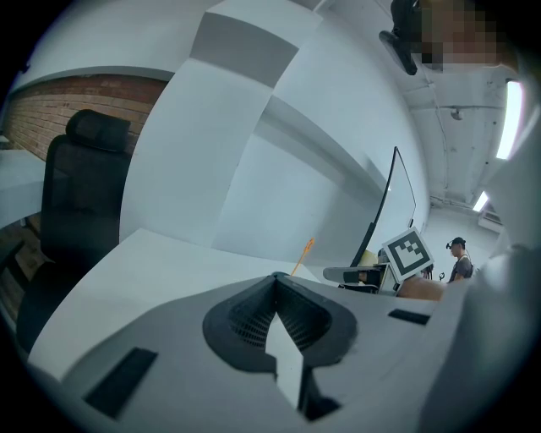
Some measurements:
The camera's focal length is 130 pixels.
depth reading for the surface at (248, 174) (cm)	64
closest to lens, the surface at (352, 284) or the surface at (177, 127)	surface at (352, 284)
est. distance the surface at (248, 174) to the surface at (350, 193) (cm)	83
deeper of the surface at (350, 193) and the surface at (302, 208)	surface at (350, 193)
